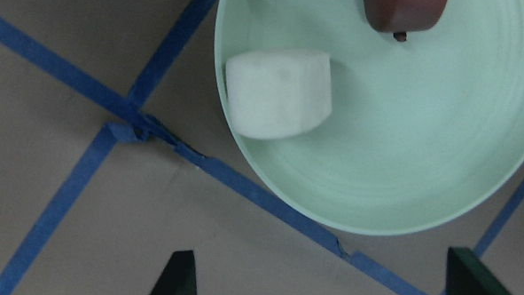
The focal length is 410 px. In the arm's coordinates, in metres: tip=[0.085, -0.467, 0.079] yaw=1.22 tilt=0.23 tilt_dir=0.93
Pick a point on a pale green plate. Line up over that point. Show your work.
Pale green plate: at (440, 113)
Where the gripper would land: (289, 209)
Offset right in the image ≈ 0.099 m
Offset up in the image ≈ 0.040 m
Image right, in the arm's axes = (cos(yaw), sin(yaw)) = (cos(1.22), sin(1.22)) = (0.344, 0.939)
Image up, in the arm's axes = (-sin(yaw), cos(yaw)) = (-0.939, 0.344)
Move = offset right * image right + offset up * image up = 0.099 * (0.344, 0.939) + 0.040 * (-0.939, 0.344) = (-0.004, 0.107) m
Target = tip + move = (0.085, -0.467) + (-0.004, 0.107) = (0.081, -0.360) m
Distance to move = sqrt((-0.004)^2 + 0.107^2) = 0.107 m
Lined up before moving (within 0.02 m)? 0.107 >= 0.02, so no
